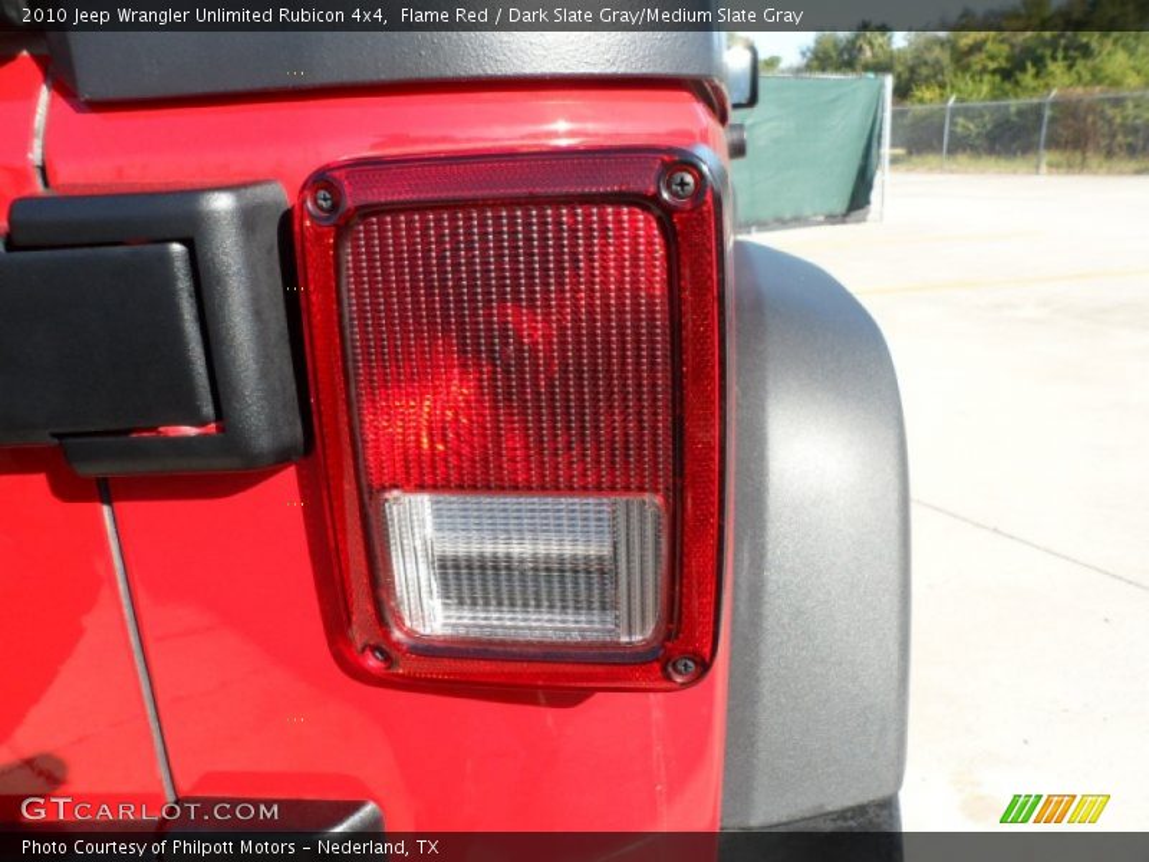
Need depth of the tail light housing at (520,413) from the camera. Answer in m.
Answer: 0.730 m
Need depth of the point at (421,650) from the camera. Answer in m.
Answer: 0.774 m
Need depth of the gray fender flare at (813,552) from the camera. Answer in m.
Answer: 0.943 m
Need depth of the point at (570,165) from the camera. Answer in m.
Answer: 0.694 m
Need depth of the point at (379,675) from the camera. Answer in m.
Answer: 0.785 m
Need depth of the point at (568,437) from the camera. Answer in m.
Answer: 0.731 m
